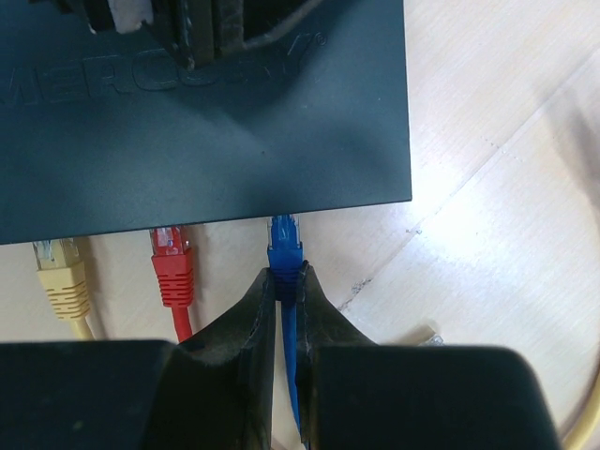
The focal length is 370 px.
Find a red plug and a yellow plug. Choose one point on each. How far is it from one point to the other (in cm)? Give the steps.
Red plug: pixel (173, 257), depth ≈ 14.0 cm
Yellow plug: pixel (61, 271), depth ≈ 14.0 cm
Difference across the image ≈ 4.4 cm
Depth difference = 14.0 − 14.0 = 0.0 cm
Distance = √(difference across the image² + depth difference²) = √(4.4² + 0.0²) = 4.4 cm
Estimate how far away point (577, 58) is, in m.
0.139
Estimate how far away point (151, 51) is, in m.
0.116
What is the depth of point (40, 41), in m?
0.116
